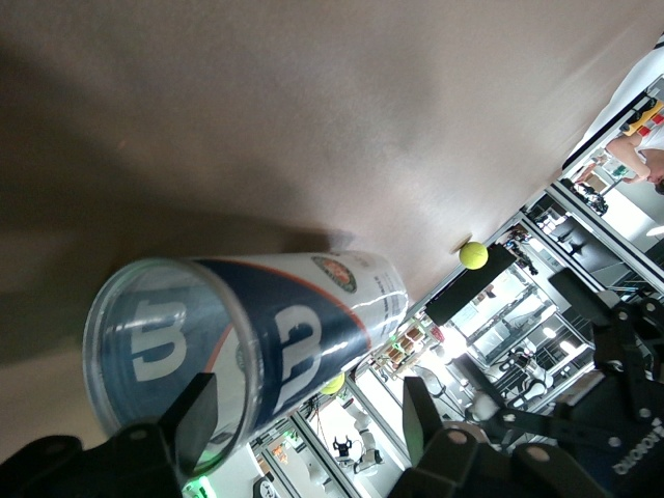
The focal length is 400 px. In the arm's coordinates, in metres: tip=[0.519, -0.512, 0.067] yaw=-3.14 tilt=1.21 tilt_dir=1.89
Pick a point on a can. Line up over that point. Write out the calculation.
Can: pixel (300, 322)
Where the gripper would land: (305, 399)
Offset right in the picture ≈ 0.015 m
Offset up in the picture ≈ 0.036 m
Picture right, in the arm's axes = (cos(yaw), sin(yaw)) = (cos(-3.14), sin(-3.14)) = (-1.000, -0.002)
Picture up, in the arm's axes = (-sin(yaw), cos(yaw)) = (0.002, -1.000)
Move = offset right · picture right + offset up · picture up = 0.015 · (-1.000, -0.002) + 0.036 · (0.002, -1.000) = (-0.015, -0.036) m
Target = tip + move = (0.519, -0.512) + (-0.015, -0.036) = (0.504, -0.548) m
Length of the move = √((-0.015)² + (-0.036)²) = 0.039 m
Lined up to begin with (within 0.02 m)? 0.039 ≥ 0.02, so no
